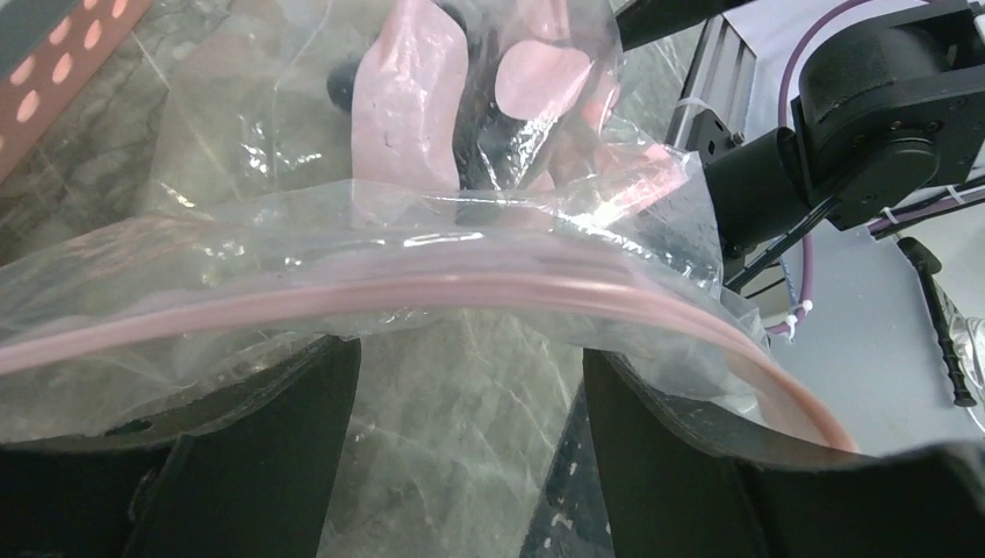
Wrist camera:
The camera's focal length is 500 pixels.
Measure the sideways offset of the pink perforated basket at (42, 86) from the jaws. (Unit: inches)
It comes to 4.3 inches left.
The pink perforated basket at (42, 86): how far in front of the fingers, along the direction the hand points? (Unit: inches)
About 1.5 inches.
